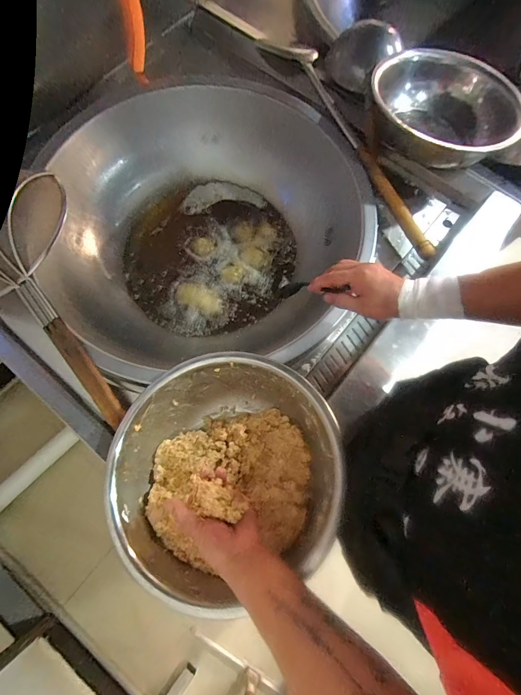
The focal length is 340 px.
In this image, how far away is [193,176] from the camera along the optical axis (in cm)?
98.2

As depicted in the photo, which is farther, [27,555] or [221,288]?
[27,555]

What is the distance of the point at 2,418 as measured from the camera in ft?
4.50

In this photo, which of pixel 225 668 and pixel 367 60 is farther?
pixel 225 668

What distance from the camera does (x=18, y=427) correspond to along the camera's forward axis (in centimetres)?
139.7

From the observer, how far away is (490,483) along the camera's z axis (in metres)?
0.23

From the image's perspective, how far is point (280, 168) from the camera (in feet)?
3.02

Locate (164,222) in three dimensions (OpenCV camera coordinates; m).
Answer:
(-0.264, -0.341, 0.934)

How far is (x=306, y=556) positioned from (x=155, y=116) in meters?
1.06

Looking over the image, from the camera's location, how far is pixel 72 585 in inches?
47.20

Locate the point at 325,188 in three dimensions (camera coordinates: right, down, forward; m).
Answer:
(0.161, -0.393, 0.846)

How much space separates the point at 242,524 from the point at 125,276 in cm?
68.8

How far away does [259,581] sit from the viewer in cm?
39.3

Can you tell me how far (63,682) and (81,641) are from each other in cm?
13.6

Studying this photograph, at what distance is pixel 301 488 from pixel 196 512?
0.18 m

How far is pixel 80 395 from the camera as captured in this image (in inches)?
27.32

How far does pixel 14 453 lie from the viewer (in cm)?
137.7

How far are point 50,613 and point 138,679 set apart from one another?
0.36m

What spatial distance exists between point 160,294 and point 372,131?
65.2 cm

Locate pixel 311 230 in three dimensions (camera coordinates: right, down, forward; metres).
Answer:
(0.134, -0.307, 0.893)

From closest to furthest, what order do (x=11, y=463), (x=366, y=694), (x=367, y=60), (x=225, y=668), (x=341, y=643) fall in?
1. (x=366, y=694)
2. (x=341, y=643)
3. (x=367, y=60)
4. (x=225, y=668)
5. (x=11, y=463)

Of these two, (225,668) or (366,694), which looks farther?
(225,668)

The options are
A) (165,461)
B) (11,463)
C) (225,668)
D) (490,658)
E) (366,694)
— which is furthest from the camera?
(11,463)
